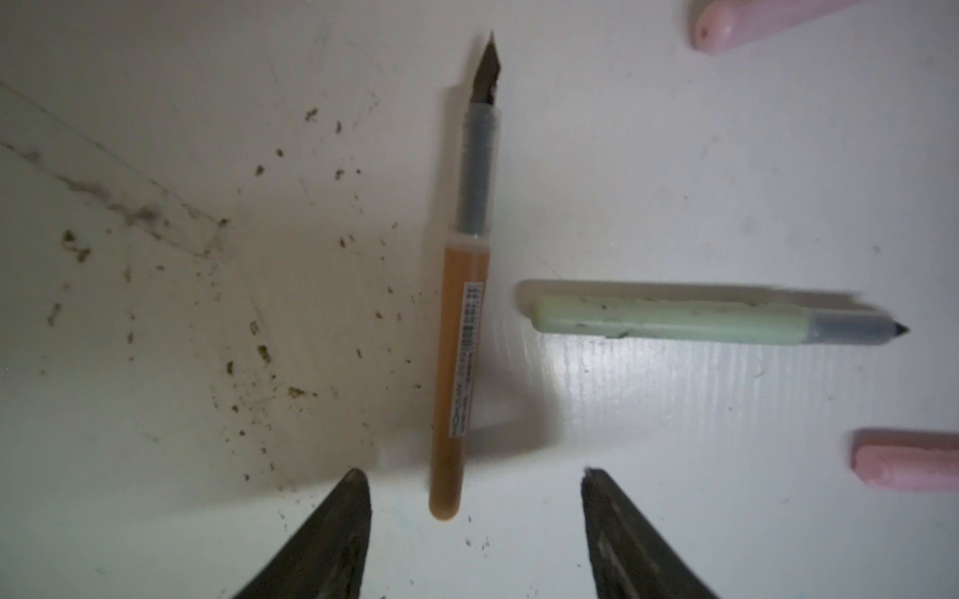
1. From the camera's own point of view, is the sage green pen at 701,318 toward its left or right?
right
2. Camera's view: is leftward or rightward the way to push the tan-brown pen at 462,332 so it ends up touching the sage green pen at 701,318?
rightward
